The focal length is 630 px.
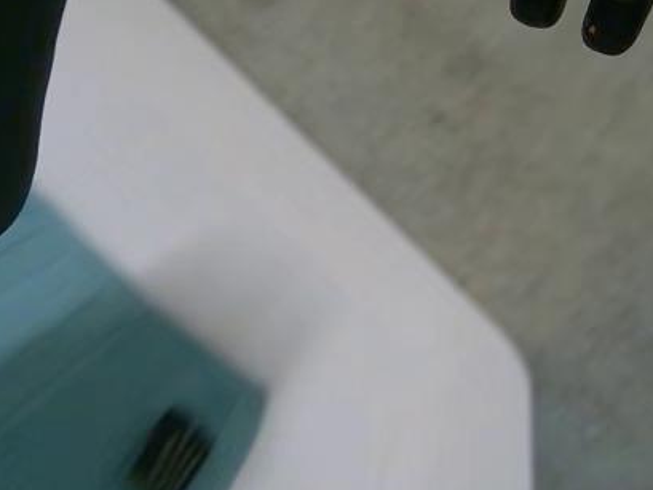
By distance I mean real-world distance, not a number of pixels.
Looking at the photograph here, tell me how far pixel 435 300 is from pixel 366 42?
25.2 cm

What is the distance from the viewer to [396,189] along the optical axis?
0.606 metres

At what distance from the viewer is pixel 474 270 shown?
61.5 cm

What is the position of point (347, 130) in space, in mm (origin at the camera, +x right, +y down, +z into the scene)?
(20, -111, 598)

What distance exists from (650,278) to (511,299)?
4.99 inches

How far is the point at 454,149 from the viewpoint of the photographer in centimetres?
57.6

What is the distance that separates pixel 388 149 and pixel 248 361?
26.8 cm

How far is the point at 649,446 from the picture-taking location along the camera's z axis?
64.1cm

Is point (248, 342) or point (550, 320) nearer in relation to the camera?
point (248, 342)

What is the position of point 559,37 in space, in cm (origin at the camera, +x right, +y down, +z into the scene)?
(19.8, -17.6, 51.5)

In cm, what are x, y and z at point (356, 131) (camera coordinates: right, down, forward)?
(2.9, -10.9, 59.6)

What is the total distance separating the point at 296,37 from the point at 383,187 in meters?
0.165

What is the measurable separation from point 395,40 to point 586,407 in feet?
1.346

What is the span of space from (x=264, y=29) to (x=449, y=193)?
0.771ft

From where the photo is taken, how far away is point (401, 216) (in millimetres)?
616

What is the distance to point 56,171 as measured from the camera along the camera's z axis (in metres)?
0.409

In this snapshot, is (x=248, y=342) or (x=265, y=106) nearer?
(x=248, y=342)

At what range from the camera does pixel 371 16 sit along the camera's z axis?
1.814 ft

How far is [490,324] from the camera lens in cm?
63.4

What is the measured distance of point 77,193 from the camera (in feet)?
1.344
